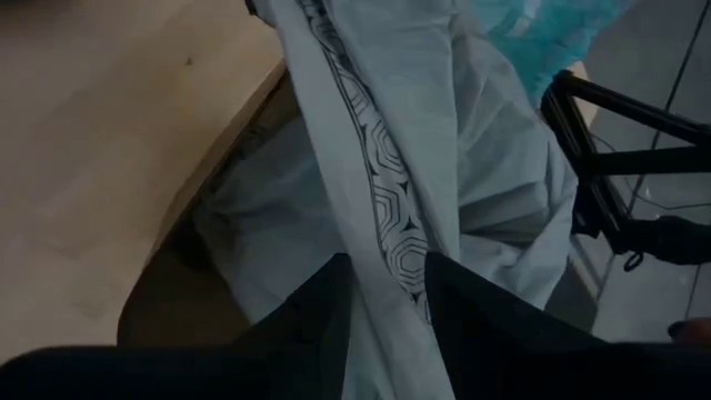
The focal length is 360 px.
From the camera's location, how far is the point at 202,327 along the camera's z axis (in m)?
0.331

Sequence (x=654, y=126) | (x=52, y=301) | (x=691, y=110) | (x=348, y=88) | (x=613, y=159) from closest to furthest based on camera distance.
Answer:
(x=348, y=88)
(x=52, y=301)
(x=654, y=126)
(x=613, y=159)
(x=691, y=110)

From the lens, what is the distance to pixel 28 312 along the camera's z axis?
26.2cm

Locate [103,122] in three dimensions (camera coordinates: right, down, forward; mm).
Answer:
(-203, -64, 285)

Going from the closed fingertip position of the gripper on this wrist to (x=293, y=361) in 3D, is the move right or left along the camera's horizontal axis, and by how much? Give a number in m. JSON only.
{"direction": "left", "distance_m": 0.017}

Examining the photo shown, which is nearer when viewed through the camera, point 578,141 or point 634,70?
point 578,141

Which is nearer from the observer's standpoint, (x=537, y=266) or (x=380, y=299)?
(x=380, y=299)

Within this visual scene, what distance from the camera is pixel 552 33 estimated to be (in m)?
0.435

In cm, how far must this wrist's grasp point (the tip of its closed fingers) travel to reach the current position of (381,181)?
2.8

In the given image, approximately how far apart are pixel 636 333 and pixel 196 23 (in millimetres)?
3440

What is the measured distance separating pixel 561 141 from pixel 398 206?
2.164 feet

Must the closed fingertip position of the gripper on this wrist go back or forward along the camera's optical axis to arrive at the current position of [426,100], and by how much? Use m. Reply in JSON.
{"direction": "forward", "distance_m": 0.021}

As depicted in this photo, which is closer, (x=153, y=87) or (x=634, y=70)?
(x=153, y=87)

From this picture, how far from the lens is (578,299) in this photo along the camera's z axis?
2167mm

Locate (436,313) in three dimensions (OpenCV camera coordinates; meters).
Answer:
(0.020, 0.029, 0.093)

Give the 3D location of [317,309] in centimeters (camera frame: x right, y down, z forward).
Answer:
(-0.8, 2.0, 6.8)

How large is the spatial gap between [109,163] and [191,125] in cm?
7.2

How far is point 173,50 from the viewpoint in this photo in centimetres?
31.1

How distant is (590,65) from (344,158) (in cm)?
262.6

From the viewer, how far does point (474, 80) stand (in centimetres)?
17.2

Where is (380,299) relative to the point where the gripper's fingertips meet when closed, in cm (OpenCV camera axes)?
(-0.3, 1.3, 1.0)

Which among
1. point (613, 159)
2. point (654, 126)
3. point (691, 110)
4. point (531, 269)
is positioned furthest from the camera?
point (691, 110)

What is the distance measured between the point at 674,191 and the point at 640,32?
1209 mm

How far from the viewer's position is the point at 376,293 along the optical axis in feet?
0.390

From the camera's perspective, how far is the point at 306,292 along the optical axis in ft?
0.249

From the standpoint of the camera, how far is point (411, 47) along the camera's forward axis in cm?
13.0

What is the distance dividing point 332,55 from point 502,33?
0.357 meters
